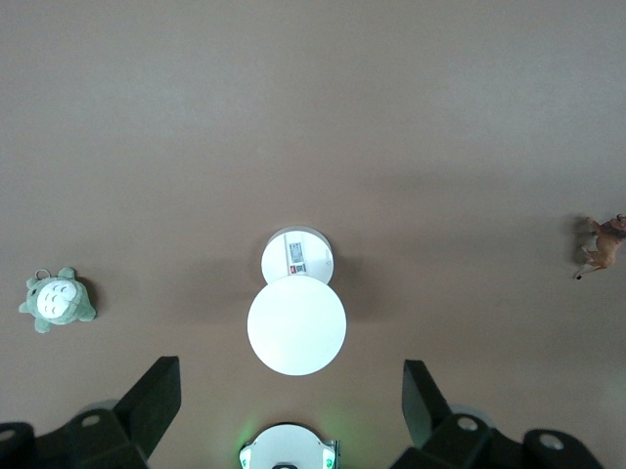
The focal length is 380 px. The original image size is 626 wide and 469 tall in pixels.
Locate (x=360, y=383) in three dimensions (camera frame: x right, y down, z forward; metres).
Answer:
(0.085, 0.277, 0.722)

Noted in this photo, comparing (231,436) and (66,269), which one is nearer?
(66,269)

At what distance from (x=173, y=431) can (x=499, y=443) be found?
79.3 centimetres

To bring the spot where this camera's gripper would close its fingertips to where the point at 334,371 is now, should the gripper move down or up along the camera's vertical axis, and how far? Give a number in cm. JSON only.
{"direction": "down", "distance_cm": 18.9}

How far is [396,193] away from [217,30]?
0.368m

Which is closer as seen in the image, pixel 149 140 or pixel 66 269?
pixel 149 140

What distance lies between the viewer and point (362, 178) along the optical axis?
0.616 metres

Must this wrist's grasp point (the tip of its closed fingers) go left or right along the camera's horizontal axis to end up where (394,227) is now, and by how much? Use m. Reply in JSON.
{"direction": "right", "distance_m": 0.143}

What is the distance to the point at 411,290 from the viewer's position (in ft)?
2.202

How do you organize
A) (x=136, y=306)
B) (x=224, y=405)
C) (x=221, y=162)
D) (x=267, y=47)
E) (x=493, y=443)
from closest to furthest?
(x=493, y=443) < (x=267, y=47) < (x=221, y=162) < (x=136, y=306) < (x=224, y=405)

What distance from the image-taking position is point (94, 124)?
584 millimetres

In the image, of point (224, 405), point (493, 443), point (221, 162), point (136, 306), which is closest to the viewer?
point (493, 443)

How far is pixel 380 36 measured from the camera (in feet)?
1.834

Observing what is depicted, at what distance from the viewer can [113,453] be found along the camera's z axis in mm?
86

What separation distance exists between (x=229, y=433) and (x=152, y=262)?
377 mm

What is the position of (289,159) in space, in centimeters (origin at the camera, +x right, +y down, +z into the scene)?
(-4.3, -12.6, 60.6)

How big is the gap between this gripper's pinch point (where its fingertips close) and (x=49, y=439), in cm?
8.7

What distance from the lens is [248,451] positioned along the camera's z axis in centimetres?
74.1

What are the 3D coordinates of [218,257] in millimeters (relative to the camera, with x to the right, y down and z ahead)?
(-166, 32, 647)

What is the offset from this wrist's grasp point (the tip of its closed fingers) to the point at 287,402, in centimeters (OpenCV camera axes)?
(-4.6, 25.4, 56.6)

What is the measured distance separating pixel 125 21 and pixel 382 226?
0.498 metres

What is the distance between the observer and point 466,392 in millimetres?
731

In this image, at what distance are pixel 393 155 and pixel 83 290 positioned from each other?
0.560 metres

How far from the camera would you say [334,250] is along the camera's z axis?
0.648m

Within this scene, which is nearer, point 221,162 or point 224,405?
point 221,162

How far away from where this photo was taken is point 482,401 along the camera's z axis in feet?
2.420

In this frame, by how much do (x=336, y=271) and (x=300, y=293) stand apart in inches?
8.46
